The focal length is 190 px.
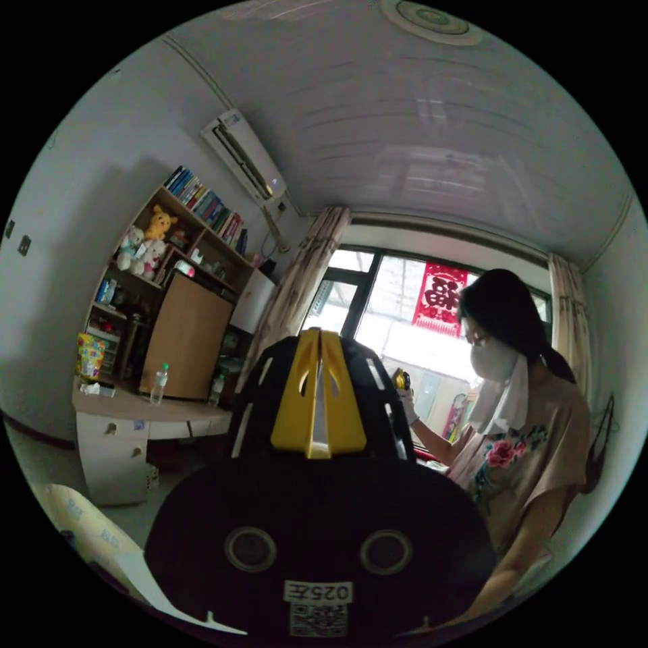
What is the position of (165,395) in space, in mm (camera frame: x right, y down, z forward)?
(-1293, 521, 1104)

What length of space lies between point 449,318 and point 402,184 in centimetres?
157.4

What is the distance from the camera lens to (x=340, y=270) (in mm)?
2549

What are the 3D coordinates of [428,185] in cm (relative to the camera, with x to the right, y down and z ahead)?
(101.7, -145.8, 142.8)

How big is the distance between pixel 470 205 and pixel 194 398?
3.294 metres

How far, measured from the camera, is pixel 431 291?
2.101m

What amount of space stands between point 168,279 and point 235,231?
817mm

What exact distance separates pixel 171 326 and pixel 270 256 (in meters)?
1.580

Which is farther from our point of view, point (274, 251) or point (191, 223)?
point (274, 251)

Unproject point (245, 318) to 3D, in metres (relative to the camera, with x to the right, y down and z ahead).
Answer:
(-0.880, -0.106, 1.885)

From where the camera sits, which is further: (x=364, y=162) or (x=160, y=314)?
(x=364, y=162)

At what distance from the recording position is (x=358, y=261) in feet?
8.298

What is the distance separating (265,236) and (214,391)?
1883mm

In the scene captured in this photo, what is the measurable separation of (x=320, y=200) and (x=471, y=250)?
2.002m

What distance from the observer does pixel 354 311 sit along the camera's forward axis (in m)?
2.316

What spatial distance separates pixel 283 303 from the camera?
76.21 inches

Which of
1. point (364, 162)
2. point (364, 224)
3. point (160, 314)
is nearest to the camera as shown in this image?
point (160, 314)

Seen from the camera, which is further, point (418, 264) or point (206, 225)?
point (418, 264)

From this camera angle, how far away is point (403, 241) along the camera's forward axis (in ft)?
7.014

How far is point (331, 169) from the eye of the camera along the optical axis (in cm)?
169.8

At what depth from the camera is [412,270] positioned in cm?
229.4

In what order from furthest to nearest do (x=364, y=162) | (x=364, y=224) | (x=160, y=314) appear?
(x=364, y=224), (x=364, y=162), (x=160, y=314)

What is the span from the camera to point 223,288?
166.7cm
